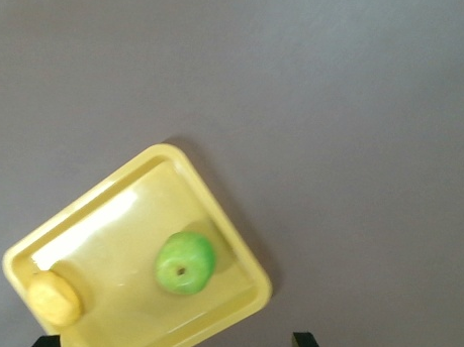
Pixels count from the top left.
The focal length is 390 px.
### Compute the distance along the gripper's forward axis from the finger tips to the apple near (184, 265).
12.5 in from the fingertips.

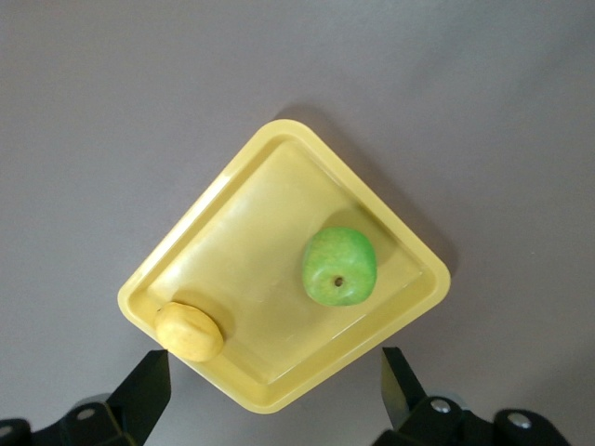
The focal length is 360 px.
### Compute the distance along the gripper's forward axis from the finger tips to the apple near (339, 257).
7.0 in from the fingertips.

